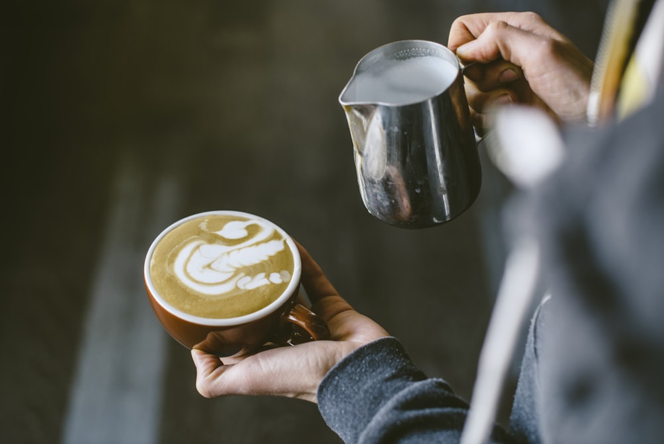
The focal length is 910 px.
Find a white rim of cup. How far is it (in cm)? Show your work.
Pixel: (226, 320)
Opposite edges: (145, 278), (300, 274)
Apparent span = √((300 - 145)² + (278 - 274)²) = 155 px
Real span ≈ 9.7 cm
Depth = focal length × real span / apparent span = 910 × 9.7 / 155 = 56.9 cm
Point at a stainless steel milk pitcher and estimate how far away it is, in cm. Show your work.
Pixel: (412, 133)
Opposite edges: (397, 42), (426, 225)
Apparent span = √((426 - 397)² + (225 - 42)²) = 185 px
Real span ≈ 11.7 cm
Depth = focal length × real span / apparent span = 910 × 11.7 / 185 = 57.6 cm
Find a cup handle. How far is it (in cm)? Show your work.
Pixel: (305, 326)
Opposite edges: (284, 313), (327, 339)
Apparent span = √((327 - 284)² + (339 - 313)²) = 50 px
Real span ≈ 3.2 cm
Depth = focal length × real span / apparent span = 910 × 3.2 / 50 = 58.2 cm
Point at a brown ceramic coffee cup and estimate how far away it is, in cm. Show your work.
Pixel: (229, 284)
Opposite edges: (148, 250), (329, 330)
Apparent span = √((329 - 148)² + (330 - 250)²) = 198 px
Real span ≈ 12.7 cm
Depth = focal length × real span / apparent span = 910 × 12.7 / 198 = 58.4 cm
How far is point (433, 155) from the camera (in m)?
0.558
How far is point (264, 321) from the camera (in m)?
0.566
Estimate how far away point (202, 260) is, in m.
0.594
